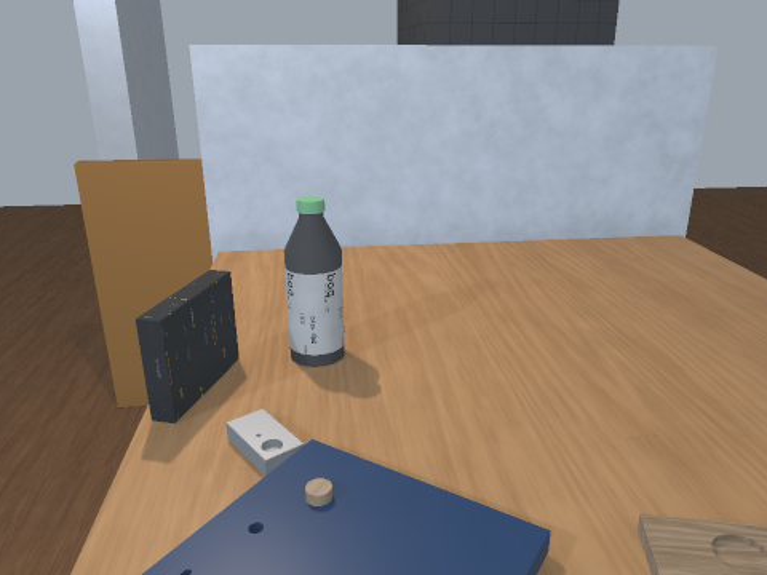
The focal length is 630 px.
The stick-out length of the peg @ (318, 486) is 1 cm.
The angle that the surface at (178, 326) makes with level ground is 90 deg.
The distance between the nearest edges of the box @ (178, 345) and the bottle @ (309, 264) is 6 cm.
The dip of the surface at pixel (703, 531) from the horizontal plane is 0 deg.
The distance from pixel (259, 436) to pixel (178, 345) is 12 cm.
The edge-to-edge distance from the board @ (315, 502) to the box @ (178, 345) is 15 cm.
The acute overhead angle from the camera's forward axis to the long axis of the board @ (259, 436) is 38 deg.
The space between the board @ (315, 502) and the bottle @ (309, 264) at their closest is 17 cm.
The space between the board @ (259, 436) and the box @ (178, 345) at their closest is 6 cm.
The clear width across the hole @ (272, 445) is 2 cm.
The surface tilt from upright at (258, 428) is 90 deg.
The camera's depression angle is 21 deg.
